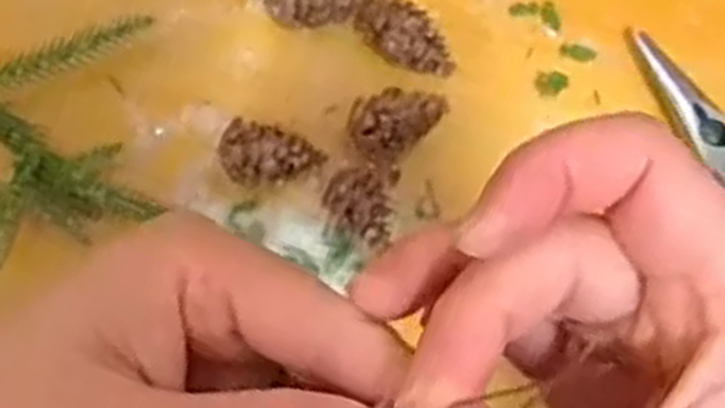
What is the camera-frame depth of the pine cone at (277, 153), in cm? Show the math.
Edge pixels: (222, 131), (319, 168)
True span across the line of sight ≈ 3.6 cm
Apparent span = √((319 − 222)² + (168 − 131)²) = 104 px
Focal length ≈ 1110 px
Distance from the camera = focal length × true span ÷ apparent span = 1110 × 3.6 ÷ 104 = 38.4 cm
